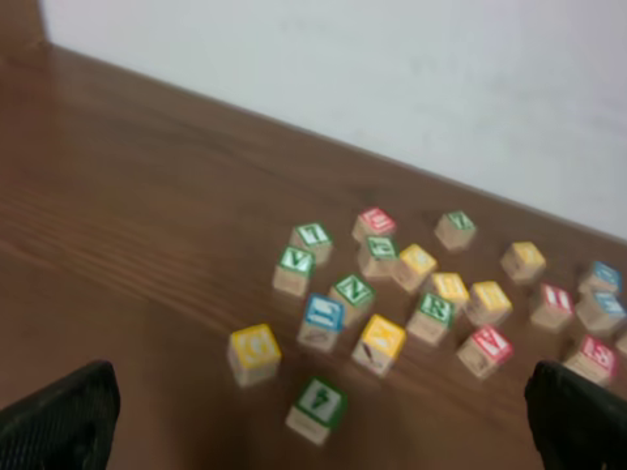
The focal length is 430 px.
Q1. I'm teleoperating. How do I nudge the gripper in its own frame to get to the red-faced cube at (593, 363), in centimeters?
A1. right 24.9 / down 20.0 / forward 22.1

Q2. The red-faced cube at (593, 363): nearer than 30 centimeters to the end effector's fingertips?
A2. Nope.

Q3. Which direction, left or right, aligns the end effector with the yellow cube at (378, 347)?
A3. right

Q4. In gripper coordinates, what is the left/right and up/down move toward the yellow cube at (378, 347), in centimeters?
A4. right 4.7 / down 15.7

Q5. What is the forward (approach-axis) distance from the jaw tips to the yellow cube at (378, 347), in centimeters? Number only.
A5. 19.3

